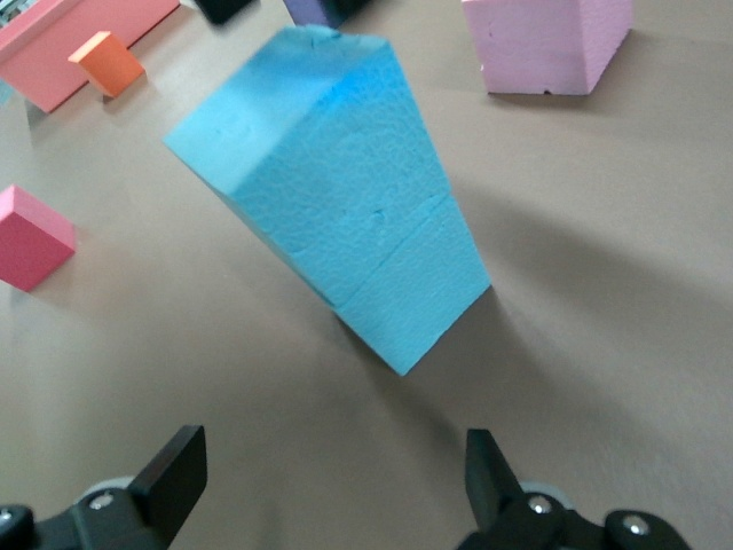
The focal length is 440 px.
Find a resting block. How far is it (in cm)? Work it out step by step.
Position in the image: (538, 46)
Edge pixels: (475, 47), (617, 47)
Apparent span = 617 - 475 = 142 px
True span ≈ 8.0 cm
Distance from the camera = focal length · true span / apparent span = 440 · 8.0 / 142 = 24.8 cm
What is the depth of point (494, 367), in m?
0.185
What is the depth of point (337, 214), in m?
0.134
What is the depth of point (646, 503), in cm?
13.9
